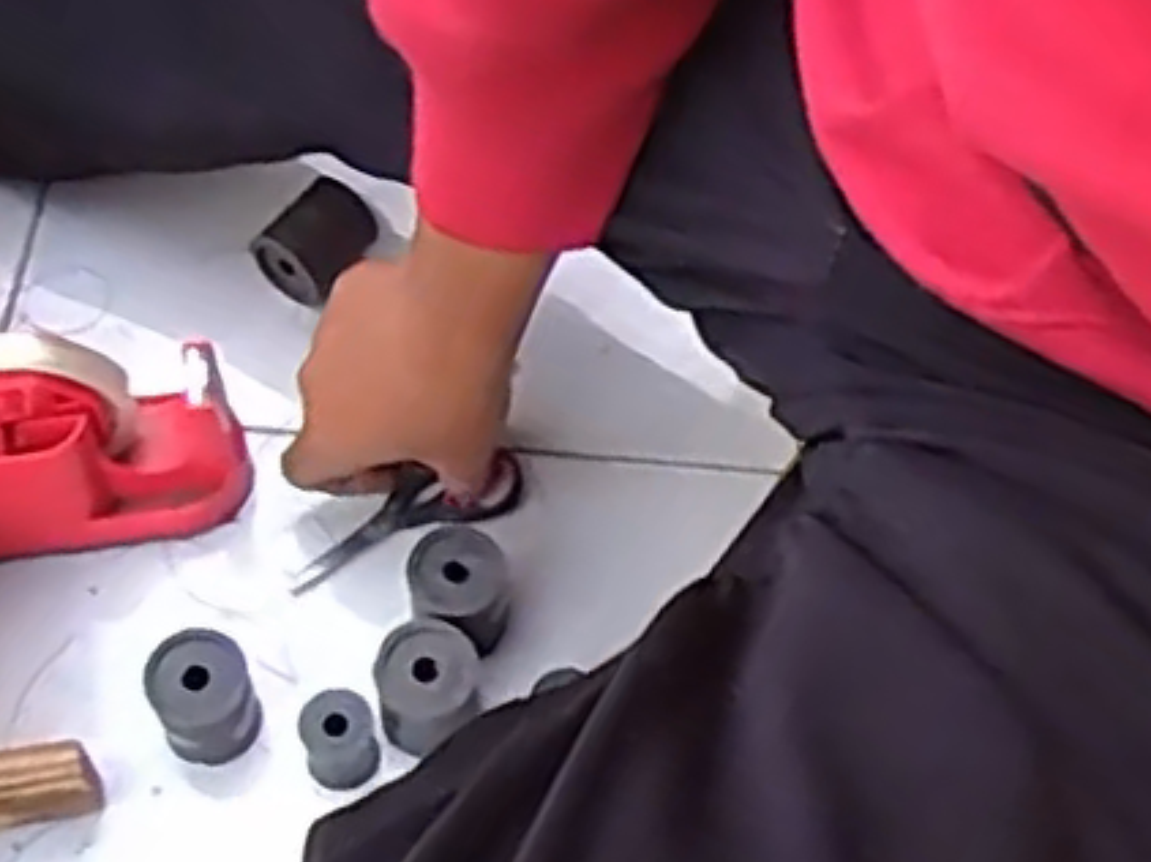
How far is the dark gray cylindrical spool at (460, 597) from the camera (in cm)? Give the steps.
Edge pixels: (481, 531), (482, 657)
Physical size ≈ 5.6 cm
Size in pixels = √((482 − 481)² + (657 − 531)²) = 126 px
Focal length ≈ 1590 px
Depth = focal length × physical size ÷ size in pixels = 1590 × 5.6 ÷ 126 = 70.7 cm
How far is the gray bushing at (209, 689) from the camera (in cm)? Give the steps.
Edge pixels: (202, 628), (202, 765)
Physical size ≈ 5.9 cm
Size in pixels = 765 − 628 = 137 px
Depth = focal length × physical size ÷ size in pixels = 1590 × 5.9 ÷ 137 = 68.5 cm
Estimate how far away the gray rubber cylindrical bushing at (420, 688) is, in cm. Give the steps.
Edge pixels: (419, 620), (419, 757)
Physical size ≈ 5.9 cm
Size in pixels = 757 − 620 = 137 px
Depth = focal length × physical size ÷ size in pixels = 1590 × 5.9 ÷ 137 = 68.5 cm
